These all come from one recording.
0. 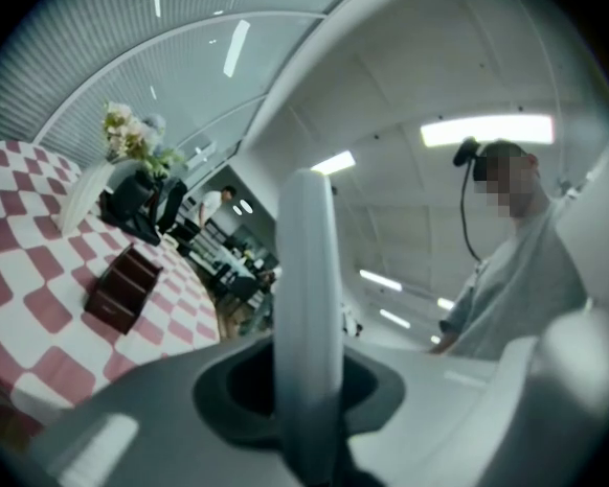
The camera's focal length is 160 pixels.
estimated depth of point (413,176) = 2.4 m
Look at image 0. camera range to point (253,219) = 5.0 m
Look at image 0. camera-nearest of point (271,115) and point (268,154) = Point (271,115)
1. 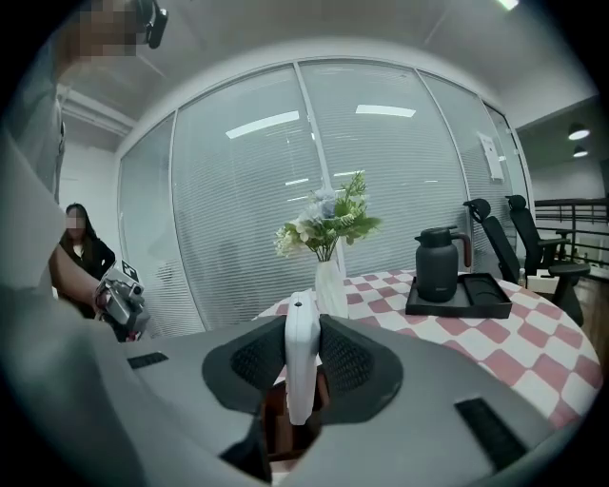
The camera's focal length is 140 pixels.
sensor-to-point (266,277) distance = 0.8 m
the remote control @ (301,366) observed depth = 0.1 m
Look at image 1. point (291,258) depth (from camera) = 0.8 m
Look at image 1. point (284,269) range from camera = 0.8 m
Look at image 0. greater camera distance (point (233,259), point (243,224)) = Point (243,224)
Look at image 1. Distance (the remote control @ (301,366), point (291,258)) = 0.7 m
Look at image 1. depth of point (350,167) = 0.7 m
